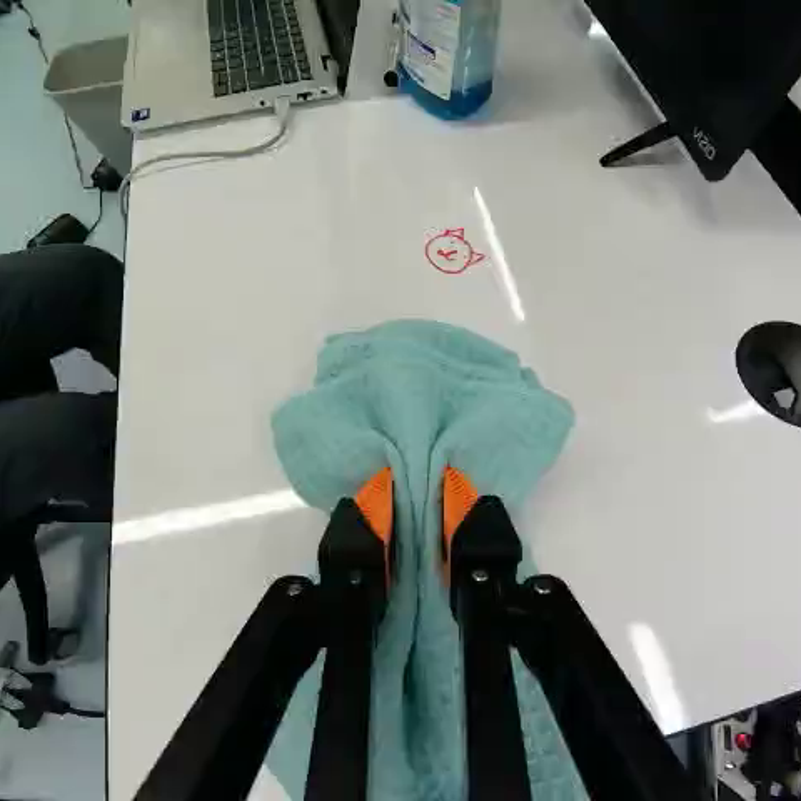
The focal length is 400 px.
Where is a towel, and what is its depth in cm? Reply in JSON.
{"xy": [414, 396], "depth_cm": 20.5}
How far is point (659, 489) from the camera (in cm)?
26.8
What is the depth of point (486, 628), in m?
0.11
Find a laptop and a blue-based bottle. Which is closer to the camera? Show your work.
Laptop: pixel (206, 59), depth ≈ 42.7 cm
Blue-based bottle: pixel (451, 34), depth ≈ 33.4 cm
Compare the depths: 33.4 < 42.7
Closer: blue-based bottle
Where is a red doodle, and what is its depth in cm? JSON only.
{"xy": [451, 254], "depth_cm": 34.2}
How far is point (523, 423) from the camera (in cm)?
21.5
